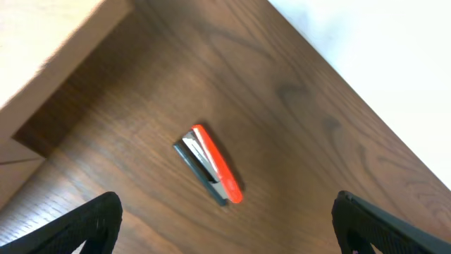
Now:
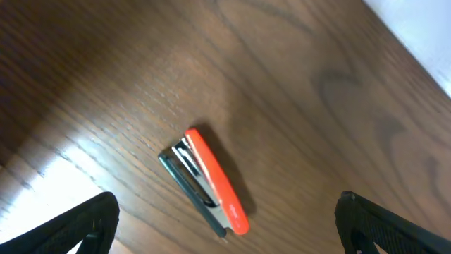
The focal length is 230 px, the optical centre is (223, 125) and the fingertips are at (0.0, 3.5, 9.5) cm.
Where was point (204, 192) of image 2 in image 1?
[207, 172]
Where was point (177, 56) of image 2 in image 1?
[183, 73]
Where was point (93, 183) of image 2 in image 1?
[120, 171]
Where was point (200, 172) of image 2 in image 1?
[205, 156]
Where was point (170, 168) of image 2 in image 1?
[183, 154]
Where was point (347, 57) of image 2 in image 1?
[298, 76]
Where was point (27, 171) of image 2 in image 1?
[65, 162]
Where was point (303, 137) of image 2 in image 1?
[274, 131]
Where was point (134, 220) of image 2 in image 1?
[151, 200]
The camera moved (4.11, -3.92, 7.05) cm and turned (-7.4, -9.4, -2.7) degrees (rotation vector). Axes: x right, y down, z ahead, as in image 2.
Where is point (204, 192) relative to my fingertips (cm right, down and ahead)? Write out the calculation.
Same point in image 1: (207, 172)
Lens distortion: small
Corrected for the turn = (207, 172) rotated by (7.4, 9.4, 2.7) degrees = (243, 142)
Parallax in y = 142 - 192 = -50 px
Pixels from centre = 142 - 125 = 17 px
Depth = (focal length * move down - pixels from centre * move ahead) / parallax = (230 * (-3.92) - 17 * 7.05) / (-50) = (-901.6 - 119.85) / (-50) = -1021.45 / (-50) = 20.4 cm
Right of the camera = (x - centre x) * depth / focal length = (204 - 223) * 20.4 / 230 = -1.7 cm
Down from the camera = (y - centre y) * depth / focal length = (192 - 125) * 20.4 / 230 = 5.9 cm
Offset = (right, down, depth) - fingertips = (-1.7, 5.9, 20.4) - (0.0, 3.5, 9.5) = (-1.7, 2.4, 10.9) cm
Would closing now pinch that exact spot? no
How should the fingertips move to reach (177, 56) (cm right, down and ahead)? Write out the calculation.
Same point in image 1: (183, 73)
Lens distortion: small
Corrected for the turn = (183, 73) rotated by (7.4, 9.4, 2.7) degrees = (224, 41)
Parallax in x = 224 - 177 = 47 px
Pixels from centre = 224 - 223 = 1 px
Depth = (focal length * move right - pixels from centre * move ahead) / parallax = (230 * 4.11 - 1 * 7.05) / 47 = (945.3 - 7.05) / 47 = 938.25 / 47 = 20.0 cm
Right of the camera = (x - centre x) * depth / focal length = (177 - 223) * 20.0 / 230 = -4.0 cm
Down from the camera = (y - centre y) * depth / focal length = (56 - 125) * 20.0 / 230 = -6.0 cm
Offset = (right, down, depth) - fingertips = (-4.0, -6.0, 20.0) - (0.0, 3.5, 9.5) = (-4.0, -9.5, 10.5) cm
Would closing now pinch that exact spot? no
